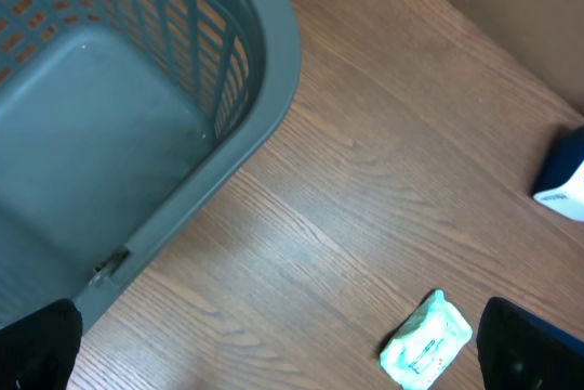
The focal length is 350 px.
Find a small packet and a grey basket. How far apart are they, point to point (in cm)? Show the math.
Small packet: at (425, 345), depth ≈ 44.8 cm
Grey basket: at (104, 102), depth ≈ 43.9 cm
Offset in the image plane ≈ 51.2 cm
Depth offset = 44.8 - 43.9 = 0.9 cm
Straight-line distance = √(offset in the image plane² + depth offset²) = √(51.2² + 0.9²) = 51.2 cm
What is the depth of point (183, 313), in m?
0.443
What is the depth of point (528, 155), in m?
0.507
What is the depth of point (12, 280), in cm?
41.6
